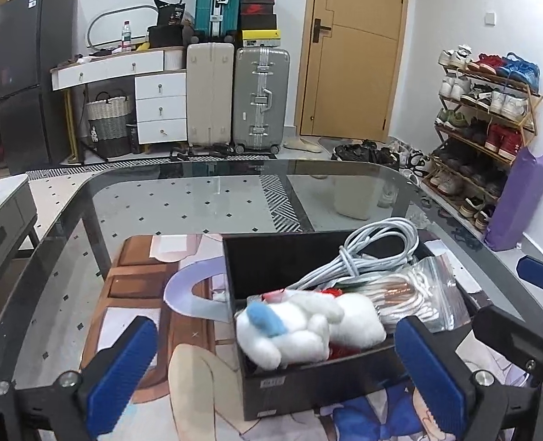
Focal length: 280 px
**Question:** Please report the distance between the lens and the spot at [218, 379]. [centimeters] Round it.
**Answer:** 18 centimeters

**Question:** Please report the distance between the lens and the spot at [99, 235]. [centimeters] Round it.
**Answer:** 40 centimeters

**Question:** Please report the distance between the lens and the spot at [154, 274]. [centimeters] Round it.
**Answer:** 27 centimeters

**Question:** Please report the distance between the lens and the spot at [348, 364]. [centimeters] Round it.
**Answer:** 13 centimeters

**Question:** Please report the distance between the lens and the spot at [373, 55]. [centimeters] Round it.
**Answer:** 206 centimeters

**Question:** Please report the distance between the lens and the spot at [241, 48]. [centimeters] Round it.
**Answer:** 156 centimeters

